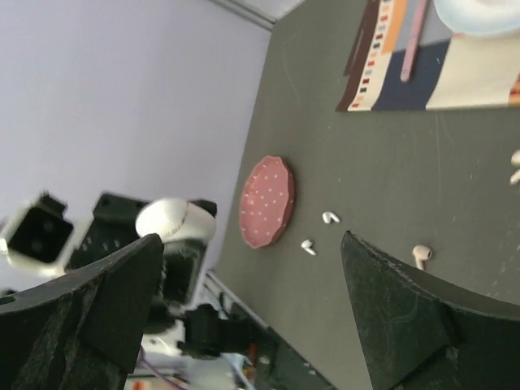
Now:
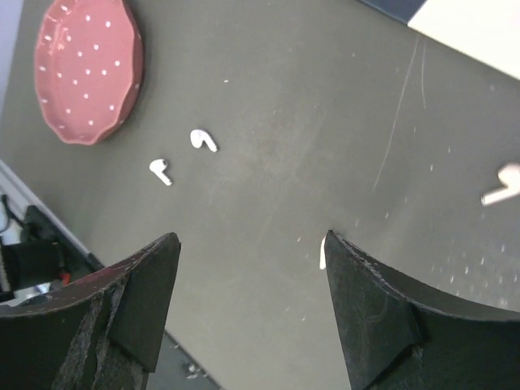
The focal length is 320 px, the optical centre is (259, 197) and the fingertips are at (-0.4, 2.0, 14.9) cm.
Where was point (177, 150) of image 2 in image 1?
[317, 230]
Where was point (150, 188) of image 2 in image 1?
[303, 262]
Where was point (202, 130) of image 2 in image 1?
[329, 211]
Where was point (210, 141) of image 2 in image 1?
[335, 216]
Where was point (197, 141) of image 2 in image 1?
[328, 219]
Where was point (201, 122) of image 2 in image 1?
[329, 208]
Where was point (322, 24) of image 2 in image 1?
[383, 129]
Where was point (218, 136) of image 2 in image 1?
[339, 212]
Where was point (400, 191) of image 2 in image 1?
[457, 199]
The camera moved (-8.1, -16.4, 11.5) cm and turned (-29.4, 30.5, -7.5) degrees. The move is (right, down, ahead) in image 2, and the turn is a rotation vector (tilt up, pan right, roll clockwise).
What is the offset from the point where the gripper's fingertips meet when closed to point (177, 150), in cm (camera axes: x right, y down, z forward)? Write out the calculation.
Match in image 1: (317, 230)
Lens distortion: small
Without the rotation = (317, 230) rotated by (29.4, -30.5, 7.5) degrees = (142, 47)
Disparity in y = 47 - 150 = -103 px
Pixels from centre = 47 - 197 = -150 px
Depth = (focal length · move down - pixels from centre · move ahead) / disparity = (320 · (-16.4) - (-150) · 11.5) / (-103) = (-5248 - (-1725)) / (-103) = -3523 / (-103) = 34.2 cm
Right of the camera = (x - centre x) · depth / focal length = (177 - 259) · 34.2 / 320 = -8.8 cm
Down from the camera = (y - centre y) · depth / focal length = (150 - 197) · 34.2 / 320 = -5.0 cm
Offset = (right, down, depth) - fingertips = (-8.8, -5.0, 34.2) - (-0.4, 2.0, 14.9) = (-8.4, -7.0, 19.3) cm
If I closed now, would that point be between the fingertips? no
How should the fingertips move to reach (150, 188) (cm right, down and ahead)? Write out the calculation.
Match in image 1: (303, 262)
Lens distortion: small
Without the rotation = (303, 262) rotated by (29.4, -30.5, 7.5) degrees = (122, 81)
Disparity in y = 81 - 188 = -107 px
Pixels from centre = 81 - 197 = -116 px
Depth = (focal length · move down - pixels from centre · move ahead) / disparity = (320 · (-16.4) - (-116) · 11.5) / (-107) = (-5248 - (-1334)) / (-107) = -3914 / (-107) = 36.6 cm
Right of the camera = (x - centre x) · depth / focal length = (150 - 259) · 36.6 / 320 = -12.5 cm
Down from the camera = (y - centre y) · depth / focal length = (188 - 197) · 36.6 / 320 = -1.0 cm
Offset = (right, down, depth) - fingertips = (-12.5, -1.0, 36.6) - (-0.4, 2.0, 14.9) = (-12.1, -3.0, 21.7) cm
If I closed now, would that point be between the fingertips? no
